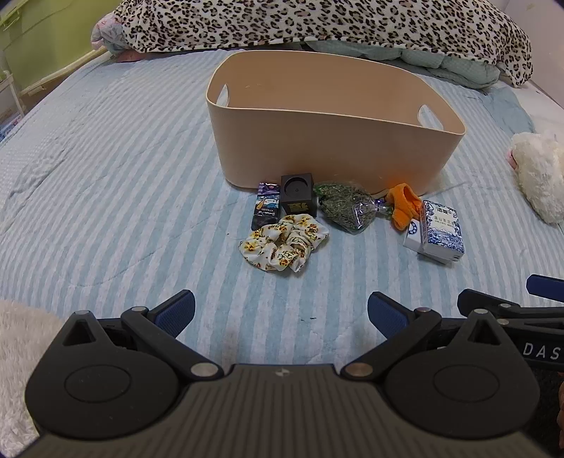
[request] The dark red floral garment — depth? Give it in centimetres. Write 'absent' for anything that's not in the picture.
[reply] absent
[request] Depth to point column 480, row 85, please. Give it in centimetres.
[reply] 61.0
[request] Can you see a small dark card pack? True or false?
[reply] True.
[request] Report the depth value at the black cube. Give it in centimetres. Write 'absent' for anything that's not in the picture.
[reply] 26.4
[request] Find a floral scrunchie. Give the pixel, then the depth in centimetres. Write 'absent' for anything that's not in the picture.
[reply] column 283, row 242, 25.0 centimetres
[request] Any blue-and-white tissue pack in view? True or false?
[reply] True.
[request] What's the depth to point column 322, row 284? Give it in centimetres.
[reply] 23.9
